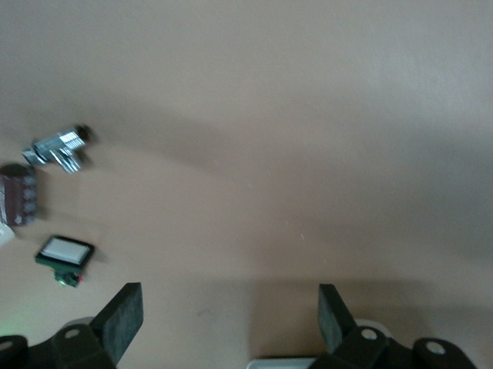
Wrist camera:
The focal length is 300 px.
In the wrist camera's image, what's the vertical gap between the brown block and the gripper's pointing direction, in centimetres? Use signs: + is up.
4.4
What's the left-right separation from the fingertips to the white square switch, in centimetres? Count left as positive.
19.3
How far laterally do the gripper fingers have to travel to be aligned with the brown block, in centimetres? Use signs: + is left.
21.8
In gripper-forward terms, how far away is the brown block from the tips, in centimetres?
13.3
